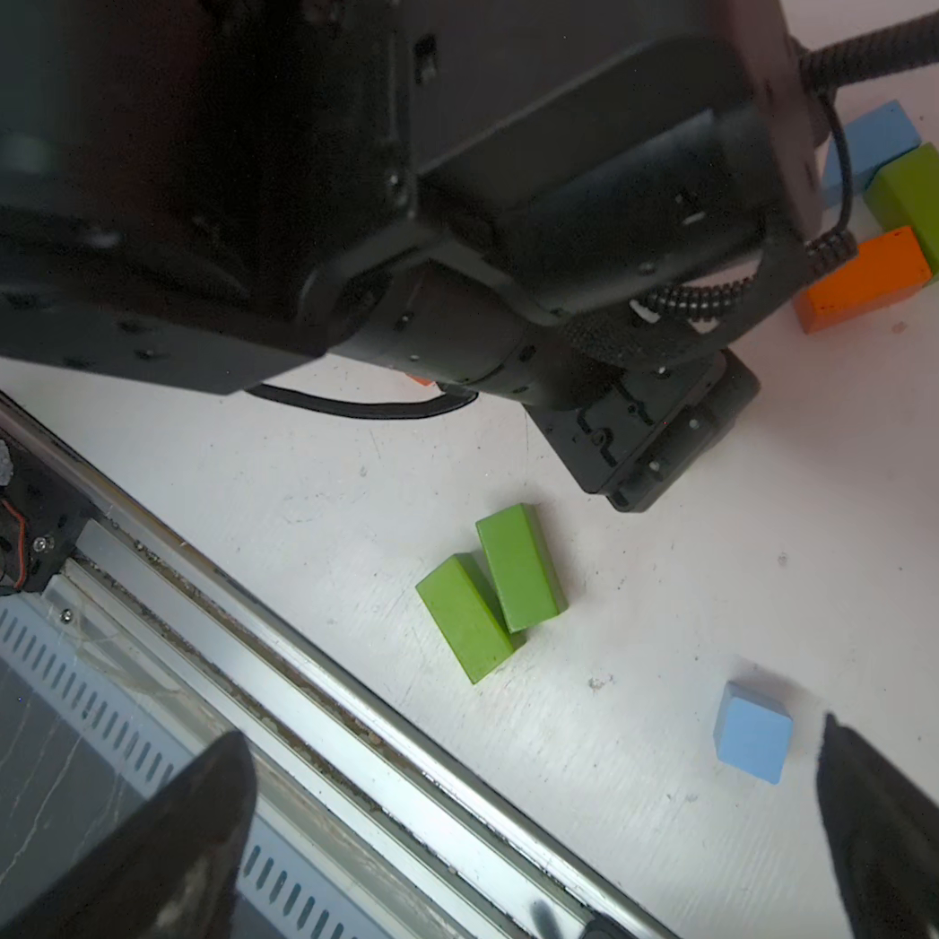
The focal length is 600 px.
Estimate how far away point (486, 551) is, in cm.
33.9
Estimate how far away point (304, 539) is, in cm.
39.2
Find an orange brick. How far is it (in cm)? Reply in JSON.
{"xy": [884, 276], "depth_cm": 32.1}
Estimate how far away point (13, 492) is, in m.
0.435
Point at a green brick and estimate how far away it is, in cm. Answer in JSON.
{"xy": [914, 194], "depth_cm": 32.5}
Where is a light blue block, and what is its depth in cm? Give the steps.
Position in the image: (752, 728)
Endpoints: (717, 723), (788, 743)
Span in the image = sqrt((788 - 717)**2 + (743 - 723)**2) = 74 px
Actual span ~ 3.7 cm
Distance = focal length * actual span / span in the image = 600 * 3.7 / 74 = 30.0 cm
